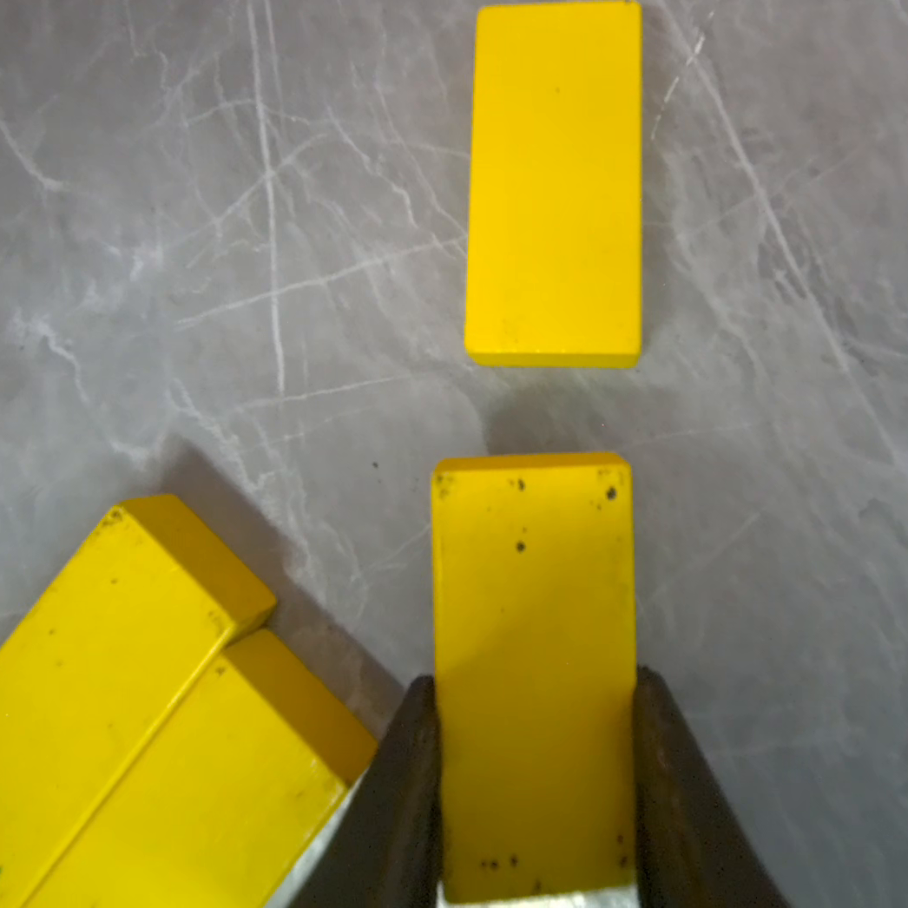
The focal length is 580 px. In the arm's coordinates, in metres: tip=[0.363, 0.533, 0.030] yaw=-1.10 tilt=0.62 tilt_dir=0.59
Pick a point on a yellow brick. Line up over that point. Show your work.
Yellow brick: pixel (532, 588)
Spot straight below the gripper: (545, 708)
Offset right in the image ≈ -0.002 m
Offset up in the image ≈ 0.019 m
Image right, in the arm's axes = (cos(yaw), sin(yaw)) = (cos(-1.10), sin(-1.10)) = (0.454, -0.891)
Image up, in the arm's axes = (-sin(yaw), cos(yaw)) = (0.891, 0.454)
Move = offset right × image right + offset up × image up = -0.002 × (0.454, -0.891) + 0.019 × (0.891, 0.454) = (0.016, 0.010) m
Target = tip + move = (0.363, 0.533) + (0.016, 0.010) = (0.379, 0.543) m
Distance to move = √(0.016² + 0.010²) = 0.019 m
Lined up before the move (within 0.02 m)? 0.019 < 0.02, so yes
